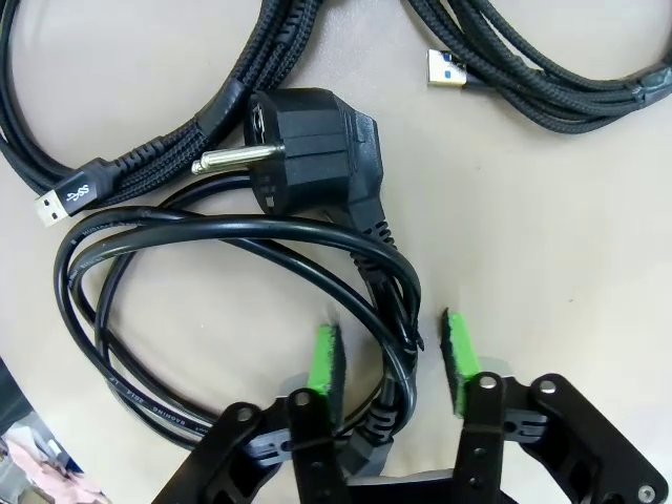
which farther pixel x=155, y=375 or pixel x=39, y=118 = pixel x=155, y=375
depth reading for pixel x=78, y=279 = 129 millimetres
3D distance between pixel x=131, y=482 and pixel x=78, y=279 = 194 millimetres
pixel x=70, y=236 distance from lens = 119 millimetres
pixel x=147, y=131 distance to camera = 127 millimetres
